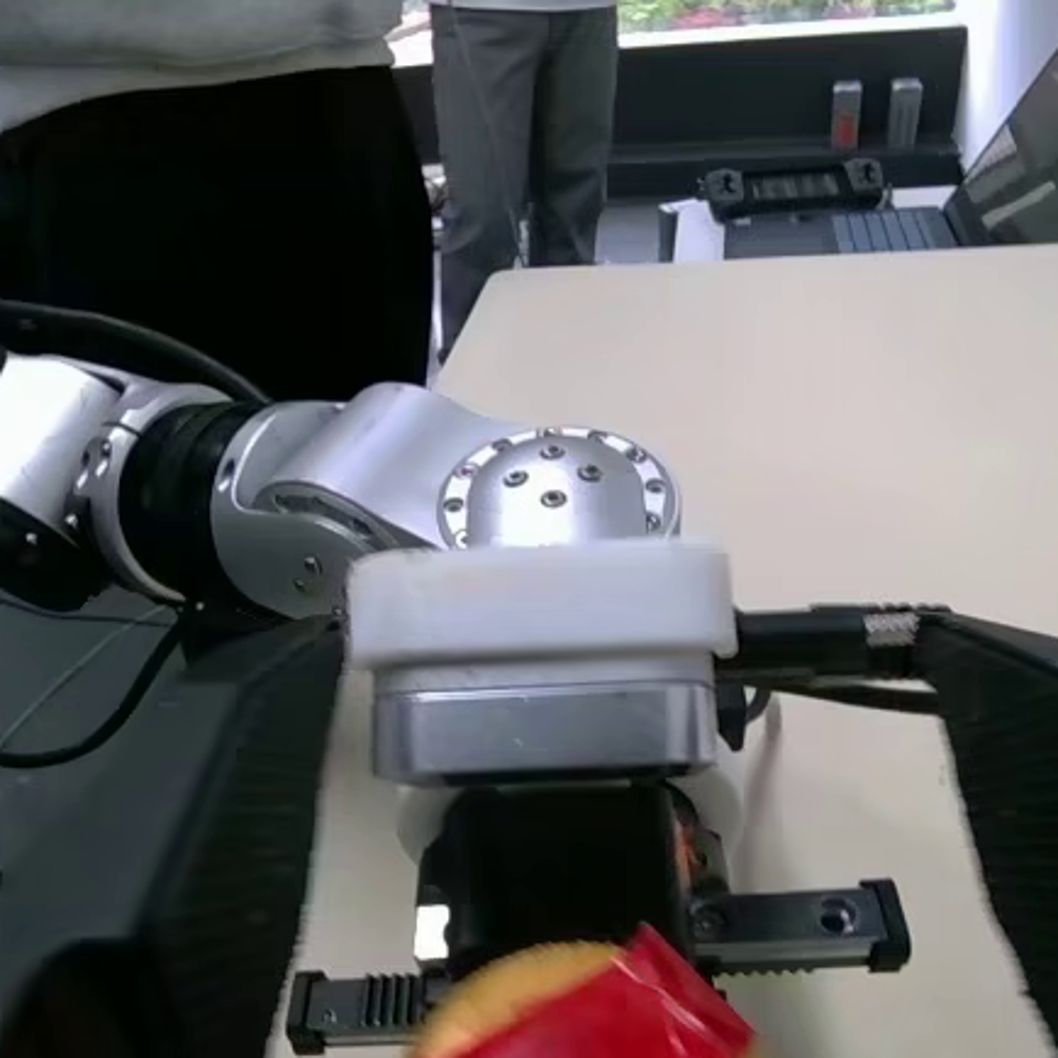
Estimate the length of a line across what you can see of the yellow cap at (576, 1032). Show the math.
Physical span ~ 3.0 cm
Edge pixels: (425, 1032), (754, 1032)
Span in pixels = 754 - 425 = 329 px
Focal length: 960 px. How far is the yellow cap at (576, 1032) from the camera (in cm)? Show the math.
Depth = focal length * physical span / span in pixels = 960 * 3.0 / 329 = 8.8 cm
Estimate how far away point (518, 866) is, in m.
0.13
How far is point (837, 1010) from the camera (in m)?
0.25
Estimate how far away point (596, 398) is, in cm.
52.0
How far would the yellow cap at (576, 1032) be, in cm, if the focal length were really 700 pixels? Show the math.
Depth = focal length * physical span / span in pixels = 700 * 3.0 / 329 = 6.4 cm
